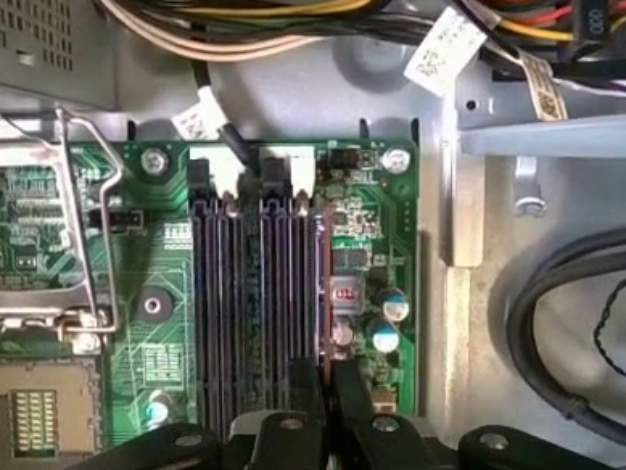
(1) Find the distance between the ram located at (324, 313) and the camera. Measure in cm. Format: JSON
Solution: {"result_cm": 18.9}
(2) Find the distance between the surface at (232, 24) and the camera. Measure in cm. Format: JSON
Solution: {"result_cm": 17.9}
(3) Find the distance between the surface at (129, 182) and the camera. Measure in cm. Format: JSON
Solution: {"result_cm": 18.7}
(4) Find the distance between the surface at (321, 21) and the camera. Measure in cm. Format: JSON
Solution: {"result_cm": 18.1}
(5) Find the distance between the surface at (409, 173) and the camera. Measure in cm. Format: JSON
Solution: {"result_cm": 19.1}
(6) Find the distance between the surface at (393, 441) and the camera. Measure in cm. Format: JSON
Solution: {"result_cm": 11.5}
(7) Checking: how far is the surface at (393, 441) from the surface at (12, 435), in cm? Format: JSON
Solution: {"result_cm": 13.5}
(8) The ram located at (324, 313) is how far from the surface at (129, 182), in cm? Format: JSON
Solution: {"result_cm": 7.0}
